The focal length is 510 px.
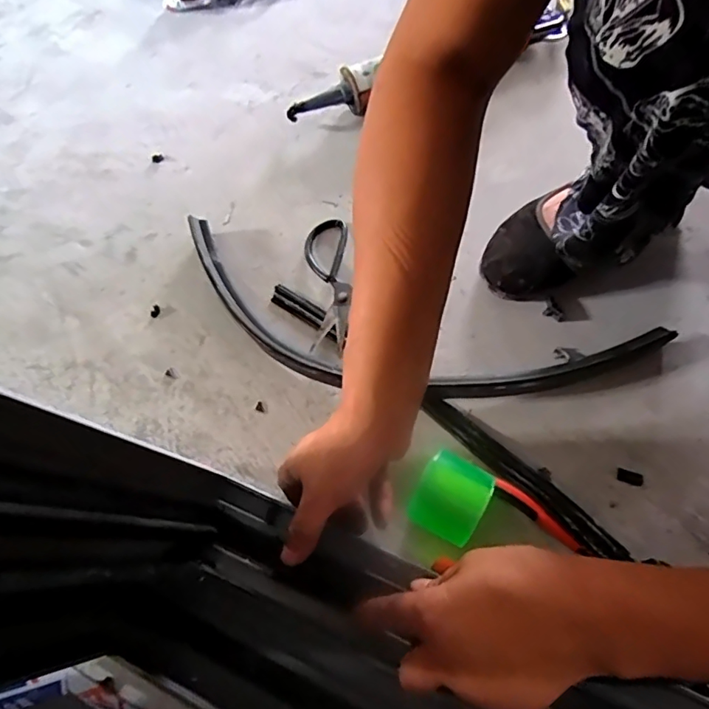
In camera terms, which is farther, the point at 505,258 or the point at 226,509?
the point at 505,258

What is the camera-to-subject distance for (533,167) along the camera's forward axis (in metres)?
0.64

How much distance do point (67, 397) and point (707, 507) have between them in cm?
58.1

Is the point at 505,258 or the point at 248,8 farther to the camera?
the point at 248,8

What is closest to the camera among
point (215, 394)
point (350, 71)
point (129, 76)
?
point (215, 394)

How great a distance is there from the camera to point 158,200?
62.2cm

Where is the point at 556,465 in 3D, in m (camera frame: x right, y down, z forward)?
(0.176, 0.097, 0.430)

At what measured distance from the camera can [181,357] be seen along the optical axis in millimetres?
511

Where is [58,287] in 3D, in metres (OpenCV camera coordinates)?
(-0.315, -0.070, 0.566)

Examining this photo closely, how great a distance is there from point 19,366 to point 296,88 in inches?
18.95

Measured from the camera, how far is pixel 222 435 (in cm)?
46.3

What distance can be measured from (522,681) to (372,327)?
207 millimetres

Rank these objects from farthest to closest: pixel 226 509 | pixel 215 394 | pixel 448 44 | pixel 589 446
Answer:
pixel 215 394, pixel 589 446, pixel 226 509, pixel 448 44

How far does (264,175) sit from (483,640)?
54.4cm

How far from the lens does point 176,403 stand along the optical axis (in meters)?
0.48

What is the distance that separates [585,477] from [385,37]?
0.68 metres

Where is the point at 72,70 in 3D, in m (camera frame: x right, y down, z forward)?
(-0.392, -0.394, 0.751)

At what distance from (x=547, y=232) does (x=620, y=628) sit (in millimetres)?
379

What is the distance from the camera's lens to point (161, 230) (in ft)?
1.96

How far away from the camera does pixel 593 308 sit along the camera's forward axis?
0.50 meters

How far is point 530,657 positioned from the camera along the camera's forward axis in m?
0.24

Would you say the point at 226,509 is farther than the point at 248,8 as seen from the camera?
No

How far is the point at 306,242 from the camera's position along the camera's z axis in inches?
21.96
